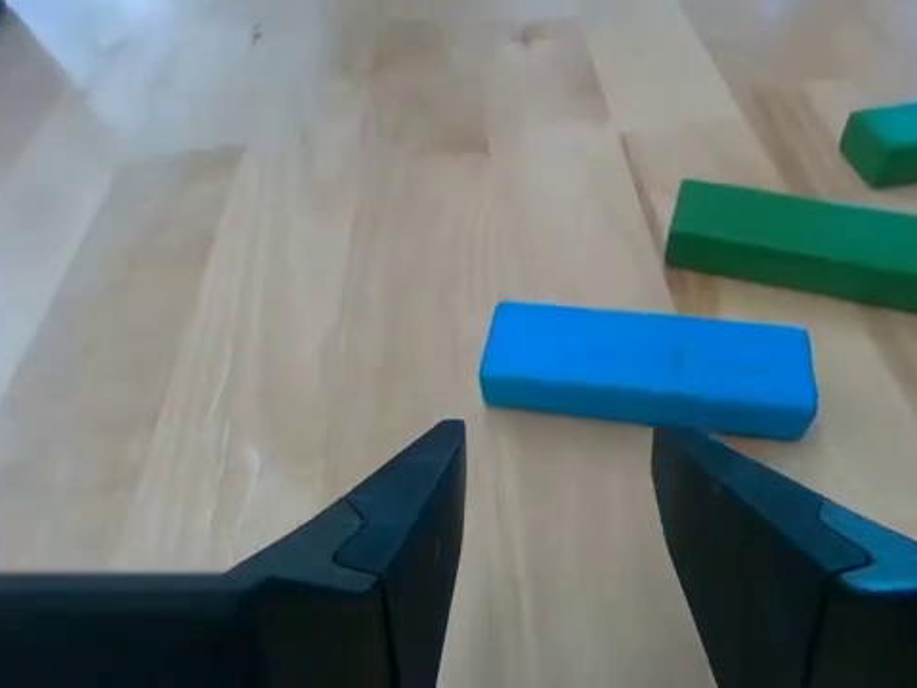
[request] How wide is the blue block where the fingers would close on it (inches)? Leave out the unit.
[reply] 1.0
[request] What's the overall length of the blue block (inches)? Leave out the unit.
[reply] 3.0
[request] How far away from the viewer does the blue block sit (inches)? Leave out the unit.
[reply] 5.6
